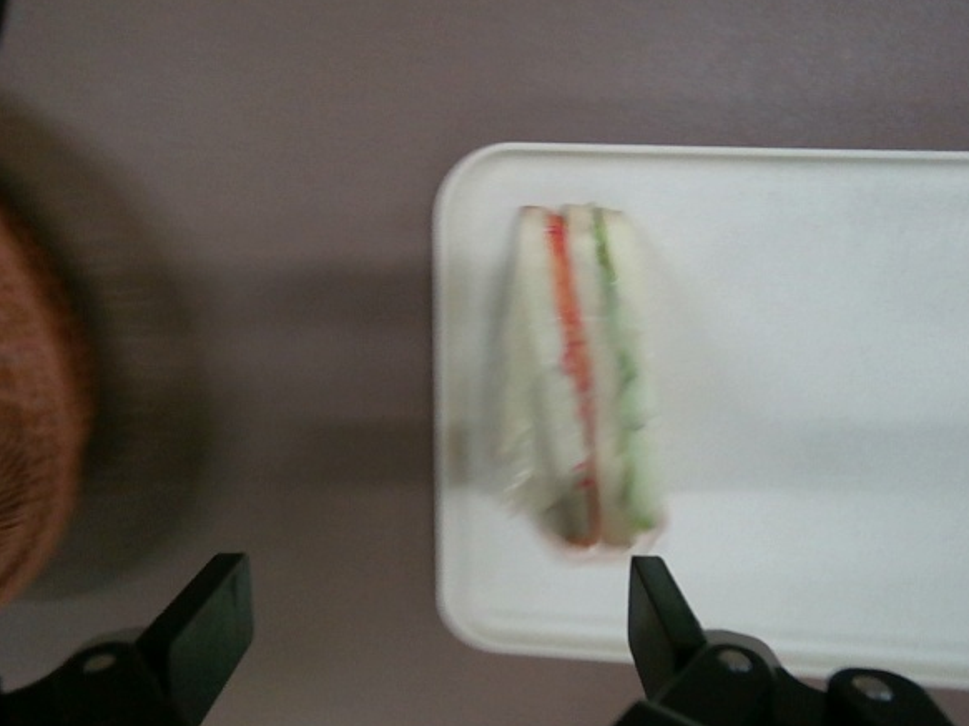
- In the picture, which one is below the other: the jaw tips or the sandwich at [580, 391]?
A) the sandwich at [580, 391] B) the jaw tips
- B) the jaw tips
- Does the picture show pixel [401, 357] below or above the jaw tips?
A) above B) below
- A) above
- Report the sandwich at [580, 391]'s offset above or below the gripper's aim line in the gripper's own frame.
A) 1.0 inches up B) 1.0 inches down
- A) 1.0 inches up
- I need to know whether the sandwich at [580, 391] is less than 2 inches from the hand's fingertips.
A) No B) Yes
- A) No
